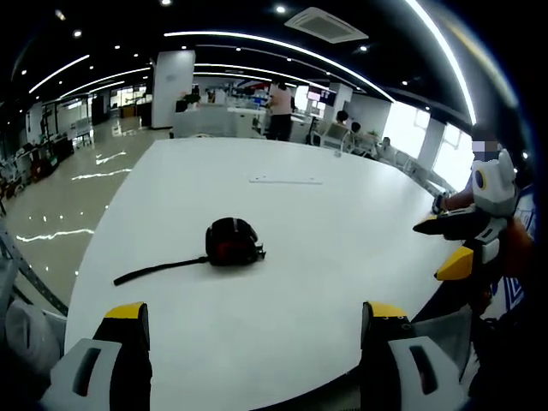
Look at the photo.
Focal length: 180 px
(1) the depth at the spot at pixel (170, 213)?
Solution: 0.41 m
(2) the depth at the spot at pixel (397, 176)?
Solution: 1.24 m
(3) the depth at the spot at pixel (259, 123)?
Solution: 3.52 m
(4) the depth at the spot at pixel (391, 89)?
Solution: 3.72 m
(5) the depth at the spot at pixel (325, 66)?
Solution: 4.05 m
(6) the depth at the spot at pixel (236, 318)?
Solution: 0.25 m
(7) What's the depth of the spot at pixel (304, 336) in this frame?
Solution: 0.24 m
